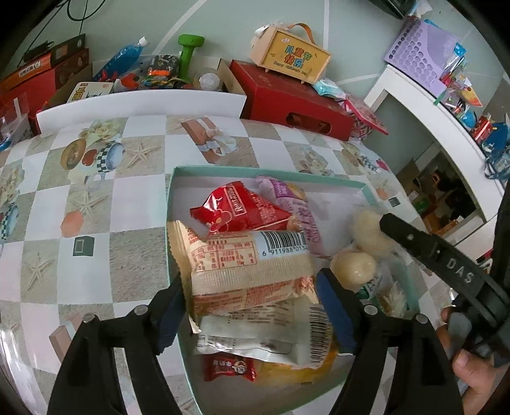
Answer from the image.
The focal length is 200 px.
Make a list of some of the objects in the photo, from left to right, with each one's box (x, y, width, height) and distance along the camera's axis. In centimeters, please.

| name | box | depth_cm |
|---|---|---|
| red snack package | [190, 181, 108, 53] | 14.9 |
| white snack package | [196, 297, 136, 72] | 11.1 |
| red snack package | [204, 352, 52, 30] | 11.3 |
| red cardboard box | [230, 60, 124, 81] | 35.9 |
| purple snack package | [255, 176, 69, 80] | 18.7 |

